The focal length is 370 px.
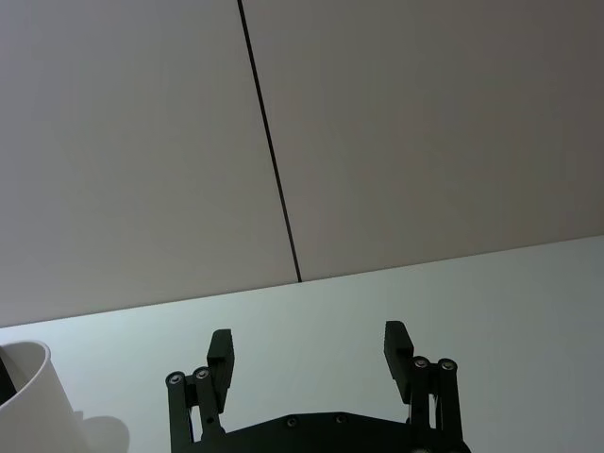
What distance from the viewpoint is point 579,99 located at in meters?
0.40

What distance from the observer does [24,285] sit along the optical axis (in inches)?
19.95

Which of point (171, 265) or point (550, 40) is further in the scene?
point (171, 265)

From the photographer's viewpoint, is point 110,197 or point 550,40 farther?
point 110,197

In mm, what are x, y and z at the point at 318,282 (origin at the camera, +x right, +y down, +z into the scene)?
(25, 74, 493)

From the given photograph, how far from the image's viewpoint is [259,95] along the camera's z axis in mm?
399

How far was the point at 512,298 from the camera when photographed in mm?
405

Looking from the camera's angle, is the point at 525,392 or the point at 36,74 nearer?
the point at 525,392

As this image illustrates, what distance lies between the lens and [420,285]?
456 millimetres

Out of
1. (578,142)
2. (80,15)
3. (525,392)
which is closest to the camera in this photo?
(525,392)

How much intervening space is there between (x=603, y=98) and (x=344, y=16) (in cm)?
29.4

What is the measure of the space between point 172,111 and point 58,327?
34.1cm

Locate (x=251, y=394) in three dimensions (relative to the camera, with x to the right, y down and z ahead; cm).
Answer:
(-4.7, 16.3, 35.9)

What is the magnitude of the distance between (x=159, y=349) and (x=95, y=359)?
8.2 centimetres

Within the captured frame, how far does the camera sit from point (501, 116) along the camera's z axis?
408 mm

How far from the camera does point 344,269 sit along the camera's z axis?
508 millimetres

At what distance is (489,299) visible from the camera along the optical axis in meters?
0.41

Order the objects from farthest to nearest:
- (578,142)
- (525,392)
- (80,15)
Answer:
(578,142) > (80,15) > (525,392)

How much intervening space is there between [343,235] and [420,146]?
0.472 ft

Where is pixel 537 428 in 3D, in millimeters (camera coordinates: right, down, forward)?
(178, 152, 276)

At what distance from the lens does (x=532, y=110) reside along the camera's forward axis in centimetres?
40.4

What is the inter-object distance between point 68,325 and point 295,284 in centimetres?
31.9

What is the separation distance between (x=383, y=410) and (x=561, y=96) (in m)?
0.37
